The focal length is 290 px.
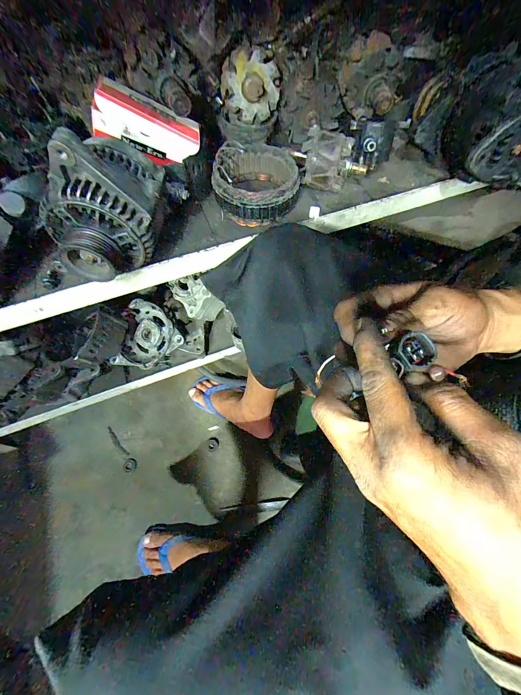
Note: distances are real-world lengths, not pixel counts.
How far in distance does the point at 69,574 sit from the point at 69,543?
2.30 inches

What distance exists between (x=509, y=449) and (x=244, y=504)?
65.4 centimetres

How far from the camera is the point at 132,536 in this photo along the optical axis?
26.41 inches

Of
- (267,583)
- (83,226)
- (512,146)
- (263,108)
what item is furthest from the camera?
(263,108)

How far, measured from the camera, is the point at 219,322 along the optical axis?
717mm

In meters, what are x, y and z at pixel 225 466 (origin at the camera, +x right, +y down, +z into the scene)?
(-0.087, 0.300, 0.724)

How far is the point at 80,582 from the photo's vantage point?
61.7 centimetres

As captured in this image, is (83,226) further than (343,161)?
No

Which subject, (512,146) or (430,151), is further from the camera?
(430,151)

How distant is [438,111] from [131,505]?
0.987 metres

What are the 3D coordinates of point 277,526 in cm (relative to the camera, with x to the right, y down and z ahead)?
(1.6, 17.0, 27.3)

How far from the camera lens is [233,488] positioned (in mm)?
700

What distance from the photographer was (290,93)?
0.467 meters

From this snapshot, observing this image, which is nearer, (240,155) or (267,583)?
(267,583)

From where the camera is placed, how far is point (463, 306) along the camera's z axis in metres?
0.207

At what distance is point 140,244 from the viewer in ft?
1.135

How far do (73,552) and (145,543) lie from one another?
171 mm

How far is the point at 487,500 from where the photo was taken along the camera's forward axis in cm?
13.1

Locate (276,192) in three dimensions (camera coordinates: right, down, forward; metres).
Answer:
(0.022, -0.222, 0.412)

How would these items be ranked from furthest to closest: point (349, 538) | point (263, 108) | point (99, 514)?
point (99, 514) → point (263, 108) → point (349, 538)

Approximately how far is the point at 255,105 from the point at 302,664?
671 mm

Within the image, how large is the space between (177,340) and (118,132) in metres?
0.341

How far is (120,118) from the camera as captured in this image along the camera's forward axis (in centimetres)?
35.8
